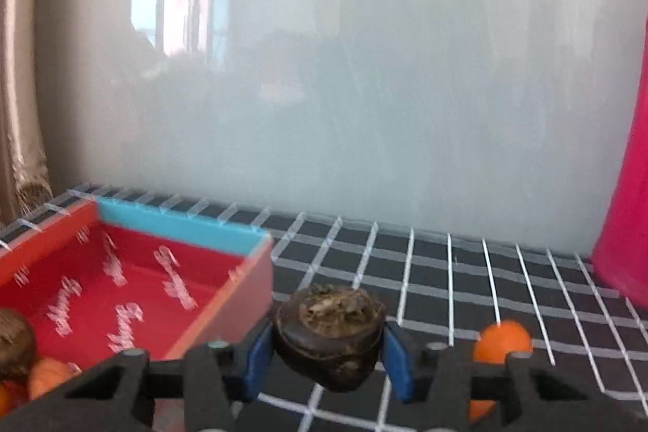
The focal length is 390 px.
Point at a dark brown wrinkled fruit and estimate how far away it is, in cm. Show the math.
Location: (327, 330)
Edge pixels: (275, 327), (379, 346)
Apparent size = √((379 − 275)² + (346 − 327)²) = 106 px
True size ≈ 3.3 cm
Distance = focal length × true size / apparent size = 390 × 3.3 / 106 = 12.1 cm
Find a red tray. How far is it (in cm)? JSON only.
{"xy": [108, 277], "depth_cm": 29.1}
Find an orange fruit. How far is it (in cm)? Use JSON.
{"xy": [504, 338], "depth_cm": 21.3}
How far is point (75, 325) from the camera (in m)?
0.235
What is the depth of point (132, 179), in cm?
51.9
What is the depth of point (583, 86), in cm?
33.5
